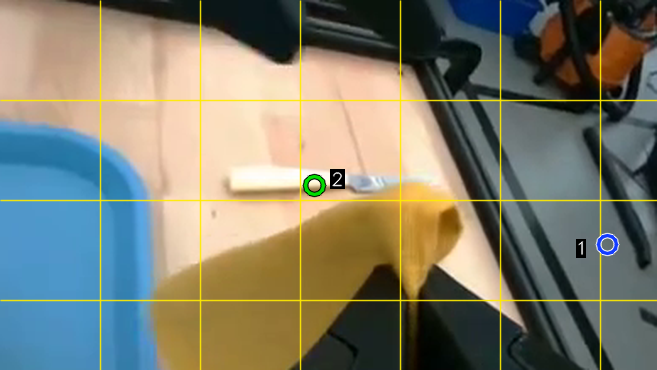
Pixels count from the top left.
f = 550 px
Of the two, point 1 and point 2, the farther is point 1.
